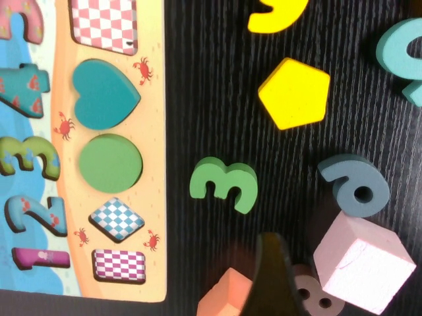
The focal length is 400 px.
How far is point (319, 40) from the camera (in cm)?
19.9
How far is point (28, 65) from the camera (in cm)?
21.3
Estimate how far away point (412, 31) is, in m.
0.185
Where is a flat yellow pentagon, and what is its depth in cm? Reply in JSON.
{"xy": [295, 92], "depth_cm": 19.8}
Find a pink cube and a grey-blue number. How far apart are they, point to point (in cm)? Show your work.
Pink cube: at (362, 260), depth: about 20.1 cm
Grey-blue number: at (356, 187), depth: about 21.1 cm
Offset across the image: about 3.6 cm
Depth offset = 21.1 - 20.1 = 1.0 cm
Straight-line distance = sqrt(offset across the image^2 + depth offset^2) = sqrt(3.6^2 + 1.0^2) = 3.7 cm
